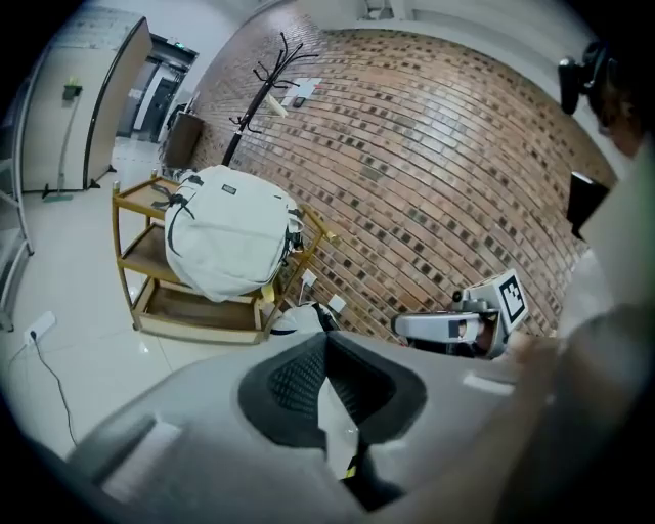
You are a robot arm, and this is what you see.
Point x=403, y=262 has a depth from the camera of 725 mm.
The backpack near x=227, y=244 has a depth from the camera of 337 mm.
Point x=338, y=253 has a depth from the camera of 884 mm.
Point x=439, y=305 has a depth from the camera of 659 mm.
